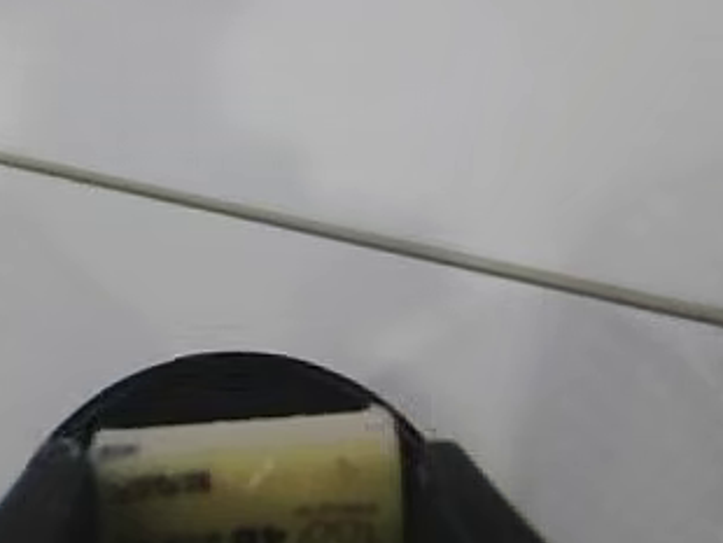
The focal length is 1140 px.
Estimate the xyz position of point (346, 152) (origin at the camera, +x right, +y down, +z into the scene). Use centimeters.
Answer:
(-0.4, -3.5, 33.8)

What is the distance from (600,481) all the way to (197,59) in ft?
0.56

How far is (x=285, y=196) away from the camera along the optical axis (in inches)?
13.06

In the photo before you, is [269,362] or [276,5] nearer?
[269,362]

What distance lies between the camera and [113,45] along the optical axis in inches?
13.74

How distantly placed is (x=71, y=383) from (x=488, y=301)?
11.7 cm

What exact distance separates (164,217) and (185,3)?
76 mm

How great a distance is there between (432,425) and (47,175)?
13.2 centimetres

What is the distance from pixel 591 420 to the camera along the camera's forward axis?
310mm

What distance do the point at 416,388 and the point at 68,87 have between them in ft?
0.46

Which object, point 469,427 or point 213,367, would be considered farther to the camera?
point 469,427

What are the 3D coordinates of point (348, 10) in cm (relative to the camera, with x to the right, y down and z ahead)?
(-0.4, -8.2, 35.8)

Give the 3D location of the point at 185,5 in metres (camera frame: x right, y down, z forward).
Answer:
(-0.055, -0.084, 0.355)

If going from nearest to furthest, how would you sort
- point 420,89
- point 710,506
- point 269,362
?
point 269,362 < point 710,506 < point 420,89

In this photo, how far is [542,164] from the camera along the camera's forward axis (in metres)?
0.34

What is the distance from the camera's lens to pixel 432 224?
1.086 ft

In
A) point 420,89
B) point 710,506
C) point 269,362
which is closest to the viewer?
point 269,362

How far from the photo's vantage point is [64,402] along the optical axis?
304 millimetres

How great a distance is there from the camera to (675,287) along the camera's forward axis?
0.33 m

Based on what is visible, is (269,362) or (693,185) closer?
(269,362)

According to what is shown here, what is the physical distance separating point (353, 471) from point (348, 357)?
198mm

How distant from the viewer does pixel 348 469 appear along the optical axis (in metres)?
0.12

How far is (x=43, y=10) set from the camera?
353 millimetres
